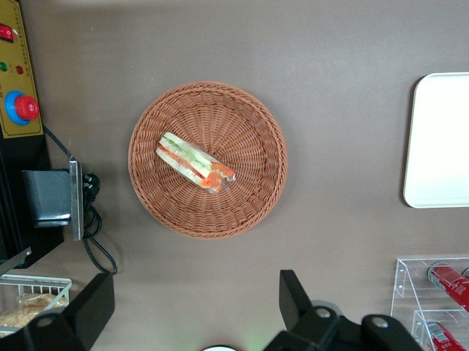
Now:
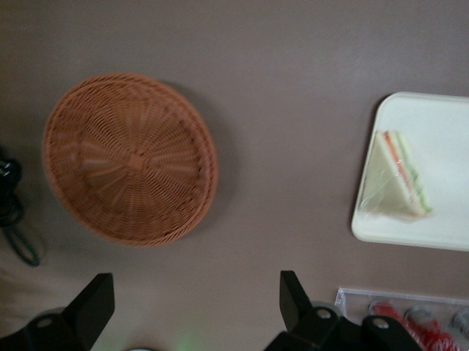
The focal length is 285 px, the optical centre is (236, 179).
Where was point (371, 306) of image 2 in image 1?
[430, 272]
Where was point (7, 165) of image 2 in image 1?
[90, 179]
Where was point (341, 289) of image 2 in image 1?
[400, 259]
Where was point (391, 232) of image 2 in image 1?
[439, 198]
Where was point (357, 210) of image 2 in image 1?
[407, 182]
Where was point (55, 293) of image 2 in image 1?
[131, 300]
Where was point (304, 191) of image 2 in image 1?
[358, 171]
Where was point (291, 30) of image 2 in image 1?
[334, 32]
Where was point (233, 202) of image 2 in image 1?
[296, 188]
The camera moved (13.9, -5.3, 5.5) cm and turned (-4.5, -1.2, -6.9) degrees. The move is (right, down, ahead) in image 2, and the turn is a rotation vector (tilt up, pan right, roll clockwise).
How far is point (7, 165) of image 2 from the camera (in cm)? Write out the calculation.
In image 1: (90, 179)
Lens distortion: small
Corrected for the turn = (90, 179) rotated by (4.5, 1.2, 6.9) degrees = (99, 140)
Shift in x = 99 - 7 = 92 px
Pixels from centre = 99 - 236 = -137 px
Depth = (focal length * move right - pixels from centre * move ahead) / shift = (285 * 13.9 - (-137) * 5.5) / 92 = (3961.5 - (-753.5)) / 92 = 4715 / 92 = 51.2 cm
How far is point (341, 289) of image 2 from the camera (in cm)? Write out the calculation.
In image 1: (400, 259)
Lens distortion: small
Corrected for the turn = (400, 259) rotated by (4.5, 1.2, 6.9) degrees = (395, 255)
Shift in x = 395 - 341 = 54 px
Pixels from centre = 395 - 236 = 159 px
Depth = (focal length * move right - pixels from centre * move ahead) / shift = (285 * 13.9 - 159 * 5.5) / 54 = (3961.5 - 874.5) / 54 = 3087 / 54 = 57.2 cm
